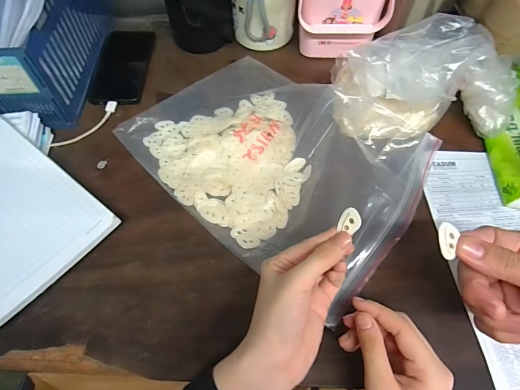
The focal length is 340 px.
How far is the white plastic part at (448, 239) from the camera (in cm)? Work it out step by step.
Edges: (451, 223), (443, 258)
True size ~ 2.5 cm
Size in the image = sqrt((451 - 443)**2 + (258 - 223)**2) = 36 px
Distance from the camera = focal length * true size / size in the image = 340 * 2.5 / 36 = 23.6 cm
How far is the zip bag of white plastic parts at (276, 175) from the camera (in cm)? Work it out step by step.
Edges: (116, 126), (350, 307)
True size ~ 36.0 cm
Size in the image = sqrt((350 - 116)**2 + (307 - 126)**2) = 296 px
Distance from the camera = focal length * true size / size in the image = 340 * 36.0 / 296 = 41.4 cm
